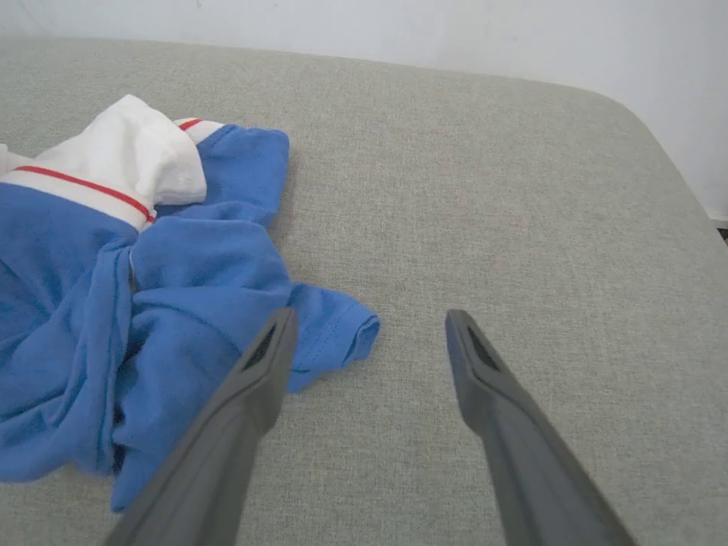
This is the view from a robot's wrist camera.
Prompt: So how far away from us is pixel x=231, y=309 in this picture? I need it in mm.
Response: 159

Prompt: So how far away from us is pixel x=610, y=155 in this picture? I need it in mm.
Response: 341

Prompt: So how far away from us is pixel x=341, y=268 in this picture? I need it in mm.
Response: 233

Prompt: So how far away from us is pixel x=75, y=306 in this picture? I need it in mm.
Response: 162

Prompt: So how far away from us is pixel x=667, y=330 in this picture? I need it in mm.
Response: 237

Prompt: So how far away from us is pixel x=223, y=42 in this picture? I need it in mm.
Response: 546

